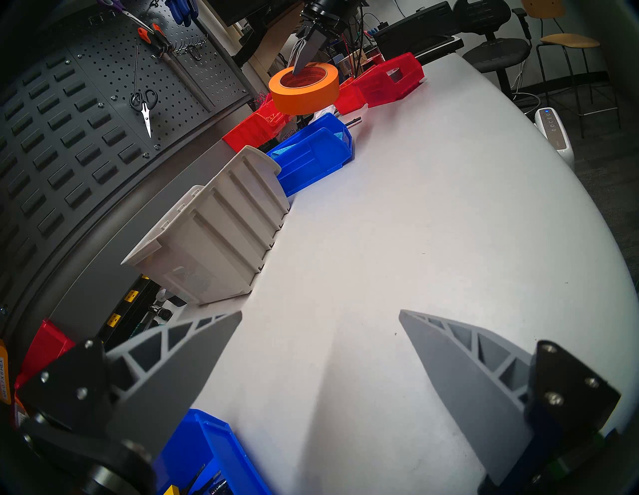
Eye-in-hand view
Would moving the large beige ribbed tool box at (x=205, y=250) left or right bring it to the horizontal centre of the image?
Right.
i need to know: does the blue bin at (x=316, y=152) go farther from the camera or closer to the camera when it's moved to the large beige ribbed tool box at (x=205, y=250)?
Closer.
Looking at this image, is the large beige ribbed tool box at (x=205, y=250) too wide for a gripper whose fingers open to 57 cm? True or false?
False.
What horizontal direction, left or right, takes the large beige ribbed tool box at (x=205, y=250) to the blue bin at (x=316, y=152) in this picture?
Right.
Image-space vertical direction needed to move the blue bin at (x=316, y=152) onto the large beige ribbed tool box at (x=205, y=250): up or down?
Down.
